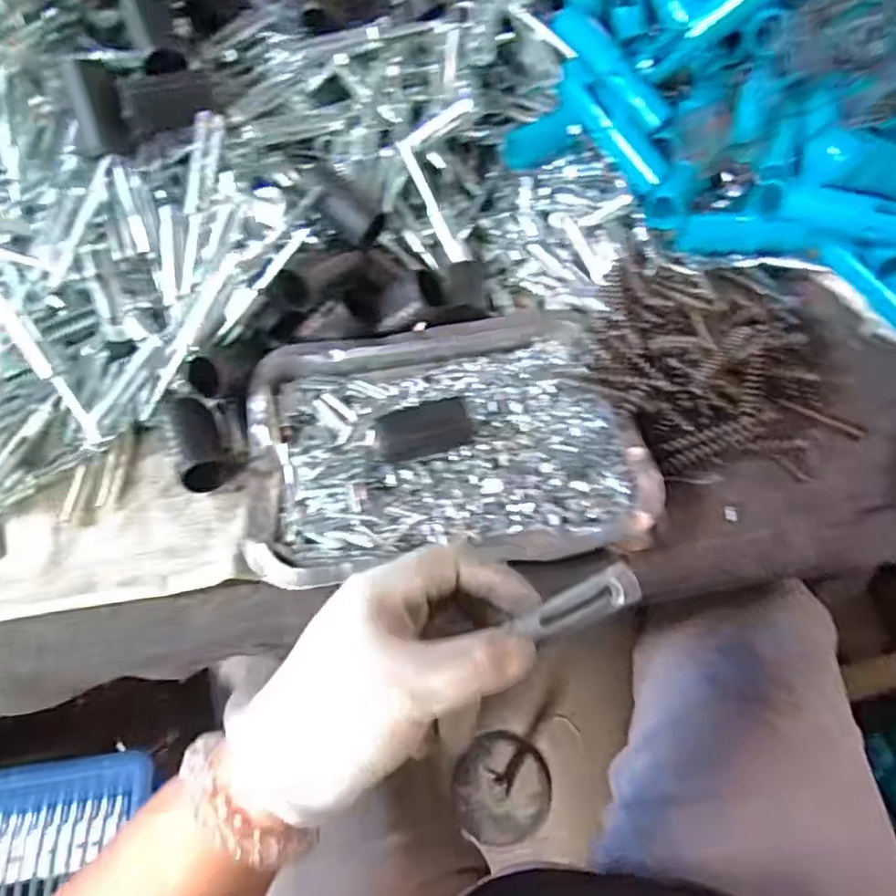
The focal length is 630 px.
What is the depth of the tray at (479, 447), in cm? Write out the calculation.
Endpoints: (243, 536), (663, 488)
True size ≈ 28.7 cm
Size in the image = √((663 - 243)² + (536 - 488)²) = 423 px
Distance = focal length · true size / size in the image = 630 · 28.7 / 423 = 42.7 cm
